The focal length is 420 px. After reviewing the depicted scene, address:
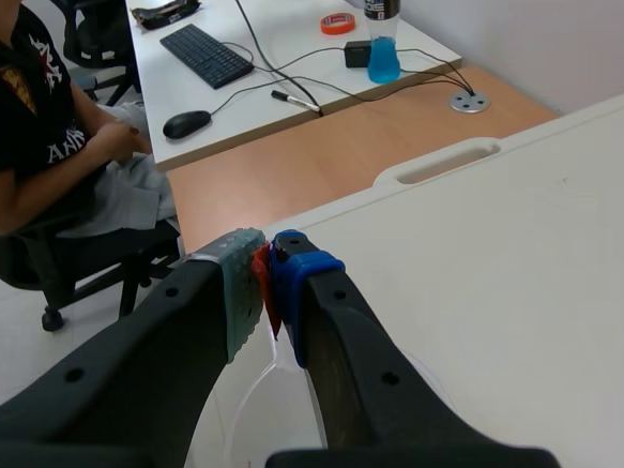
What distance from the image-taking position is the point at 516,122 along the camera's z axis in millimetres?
734

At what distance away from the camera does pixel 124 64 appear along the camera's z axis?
2108 millimetres

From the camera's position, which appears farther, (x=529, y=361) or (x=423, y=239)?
(x=423, y=239)

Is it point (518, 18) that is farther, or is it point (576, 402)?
point (518, 18)

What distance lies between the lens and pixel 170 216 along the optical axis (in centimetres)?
106.9

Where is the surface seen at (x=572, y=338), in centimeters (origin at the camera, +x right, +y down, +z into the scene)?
(16.4, 6.6, 26.3)

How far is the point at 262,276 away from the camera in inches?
4.76

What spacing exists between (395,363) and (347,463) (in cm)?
3.0

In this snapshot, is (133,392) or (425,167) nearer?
(133,392)

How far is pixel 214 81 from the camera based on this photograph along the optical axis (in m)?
0.958

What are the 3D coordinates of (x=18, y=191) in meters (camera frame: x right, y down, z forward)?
(-0.597, -0.087, 0.838)

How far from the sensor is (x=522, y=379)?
251 millimetres

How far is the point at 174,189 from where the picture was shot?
762mm

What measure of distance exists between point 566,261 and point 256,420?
0.241 m

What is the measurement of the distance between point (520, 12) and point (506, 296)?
655 mm

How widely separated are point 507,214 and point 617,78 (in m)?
0.457

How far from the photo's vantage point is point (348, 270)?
0.322 m

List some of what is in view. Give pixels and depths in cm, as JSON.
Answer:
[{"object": "orange handle", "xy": [261, 267], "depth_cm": 12.1}]
